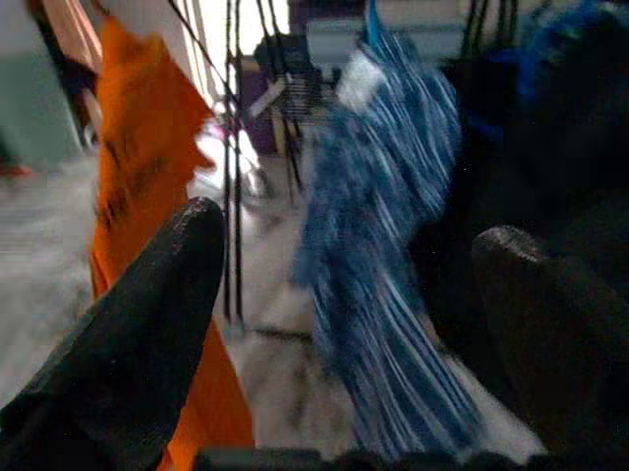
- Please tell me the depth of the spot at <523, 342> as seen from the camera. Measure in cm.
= 8.1
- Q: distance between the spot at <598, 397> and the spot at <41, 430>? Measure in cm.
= 7.9
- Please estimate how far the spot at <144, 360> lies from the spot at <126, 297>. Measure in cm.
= 1.0
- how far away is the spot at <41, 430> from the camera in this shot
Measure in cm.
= 4.8
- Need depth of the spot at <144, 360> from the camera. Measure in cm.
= 6.1
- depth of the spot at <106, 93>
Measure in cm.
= 33.2
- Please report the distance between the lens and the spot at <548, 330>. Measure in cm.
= 7.3
